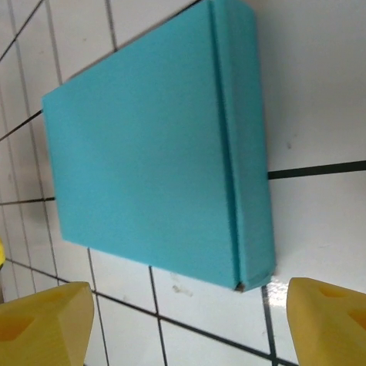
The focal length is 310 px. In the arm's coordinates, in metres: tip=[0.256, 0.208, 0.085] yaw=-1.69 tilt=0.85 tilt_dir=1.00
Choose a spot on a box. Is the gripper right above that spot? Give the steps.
Box: pixel (151, 150)
Spot straight below the gripper: (300, 240)
Gap right in the picture: about -0.072 m
Gap up in the picture: about 0.043 m
Picture right, in the arm's axes = (cos(yaw), sin(yaw)) = (cos(-1.69), sin(-1.69)) = (-0.119, -0.993)
Picture up, in the arm's axes = (-sin(yaw), cos(yaw)) = (0.993, -0.119)
Move = gap right * picture right + gap up * picture up = -0.072 * (-0.119, -0.993) + 0.043 * (0.993, -0.119) = (0.051, 0.066) m
Goal = tip + move = (0.256, 0.208) + (0.051, 0.066) = (0.307, 0.274) m
Distance to move = sqrt(0.051^2 + 0.066^2) = 0.083 m
Lined up (within 0.02 m)? 0.083 >= 0.02, so no
